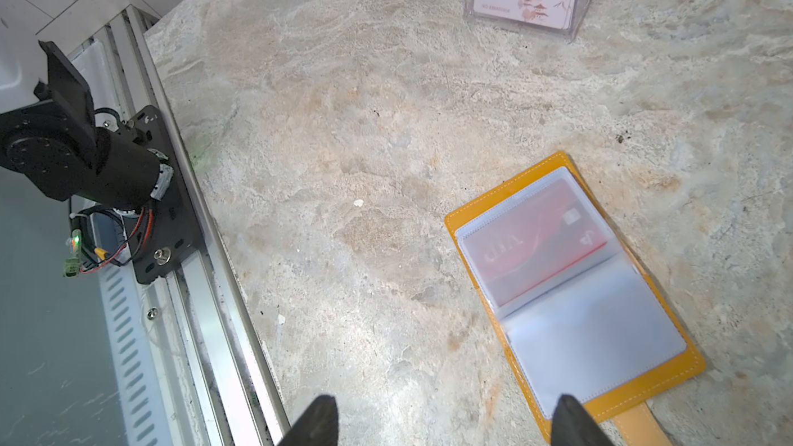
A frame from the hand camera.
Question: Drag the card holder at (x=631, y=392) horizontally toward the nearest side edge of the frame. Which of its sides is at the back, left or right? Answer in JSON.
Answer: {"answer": "left"}

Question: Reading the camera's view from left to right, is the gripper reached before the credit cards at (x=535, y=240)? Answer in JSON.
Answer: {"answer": "yes"}

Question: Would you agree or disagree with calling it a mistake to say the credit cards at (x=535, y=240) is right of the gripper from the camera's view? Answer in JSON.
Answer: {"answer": "disagree"}

